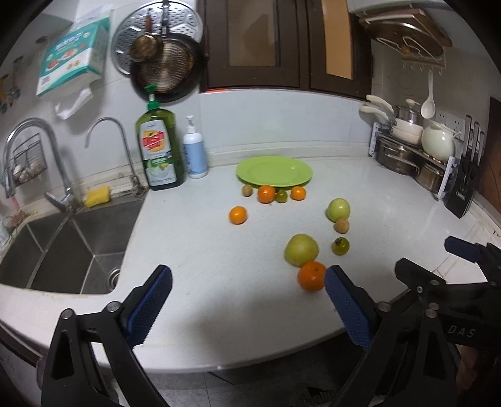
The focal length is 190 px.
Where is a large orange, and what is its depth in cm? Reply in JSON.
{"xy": [312, 273], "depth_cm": 23.6}
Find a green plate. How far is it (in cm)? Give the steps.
Pixel: (275, 171)
Edges: (236, 168), (312, 174)
Span in the image = √((312 − 236)² + (174 − 168)²) = 76 px
Real span ≈ 22.6 cm
Distance = focal length × real span ÷ span in the image = 190 × 22.6 ÷ 76 = 56.5 cm
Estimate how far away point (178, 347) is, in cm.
18.3
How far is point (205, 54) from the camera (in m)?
0.463
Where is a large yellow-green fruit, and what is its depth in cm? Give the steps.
Pixel: (301, 249)
Edges: (292, 265), (310, 237)
Span in the image = √((310 − 292)² + (265 − 237)²) = 33 px
Real span ≈ 4.9 cm
Distance = focal length × real span ÷ span in the image = 190 × 4.9 ÷ 33 = 28.2 cm
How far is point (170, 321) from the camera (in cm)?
21.3
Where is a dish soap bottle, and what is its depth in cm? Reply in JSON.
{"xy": [155, 127], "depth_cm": 41.5}
